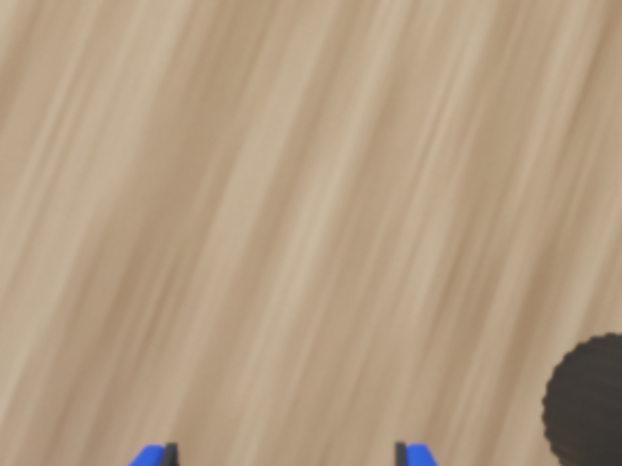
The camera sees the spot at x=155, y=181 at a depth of 107 mm.
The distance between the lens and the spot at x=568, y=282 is 113 mm.
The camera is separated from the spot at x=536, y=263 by 112 mm.
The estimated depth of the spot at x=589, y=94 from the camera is 113 mm.
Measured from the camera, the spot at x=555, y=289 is 113 mm away.
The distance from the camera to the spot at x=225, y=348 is 108 mm.
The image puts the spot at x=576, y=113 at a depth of 113 mm.
